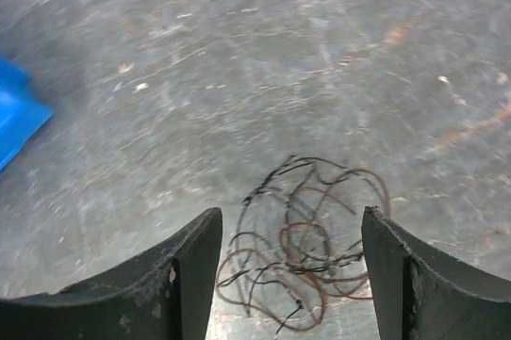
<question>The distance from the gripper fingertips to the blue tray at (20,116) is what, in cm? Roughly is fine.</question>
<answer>27</answer>
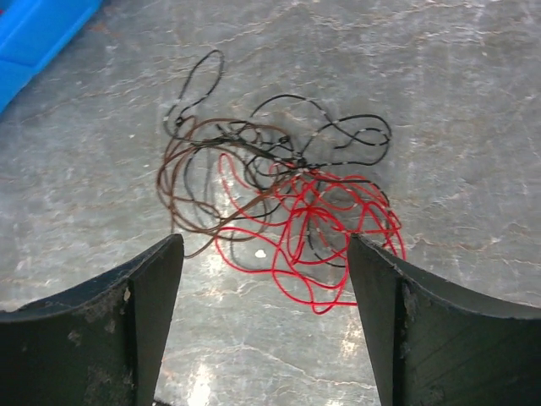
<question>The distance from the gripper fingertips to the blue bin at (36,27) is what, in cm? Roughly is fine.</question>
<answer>21</answer>
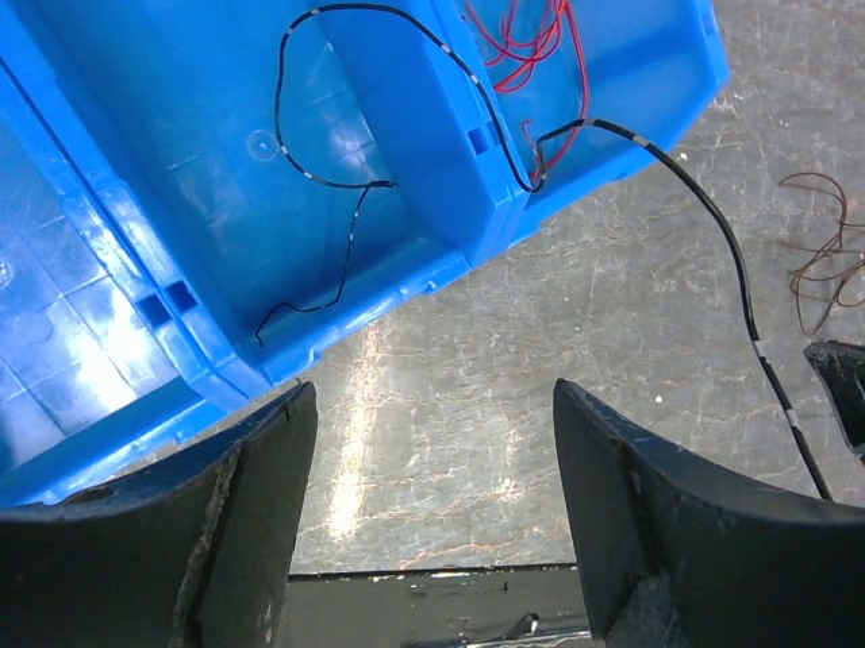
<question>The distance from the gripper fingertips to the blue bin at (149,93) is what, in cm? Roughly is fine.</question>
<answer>24</answer>
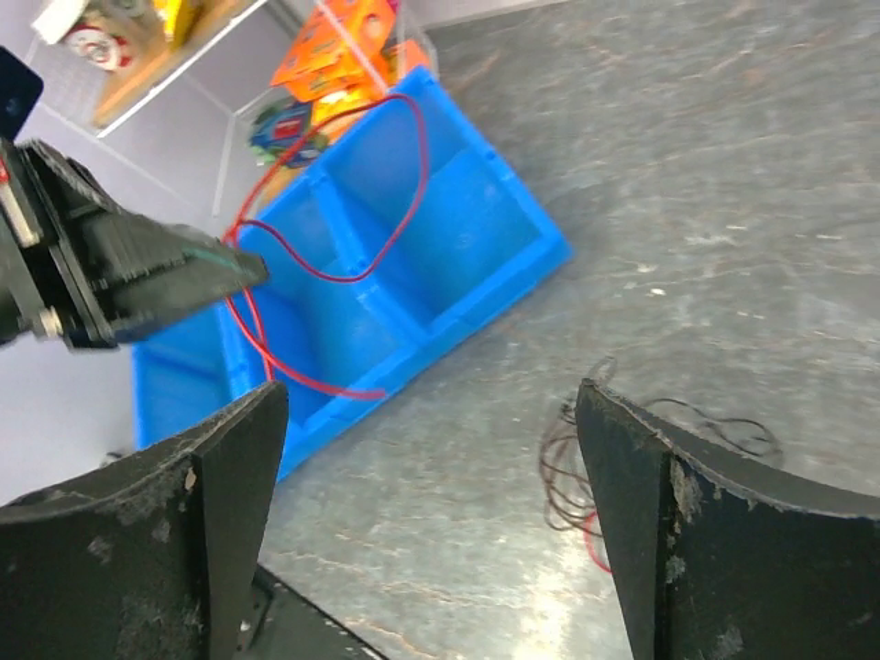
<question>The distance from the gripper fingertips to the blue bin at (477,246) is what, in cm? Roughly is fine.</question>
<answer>41</answer>
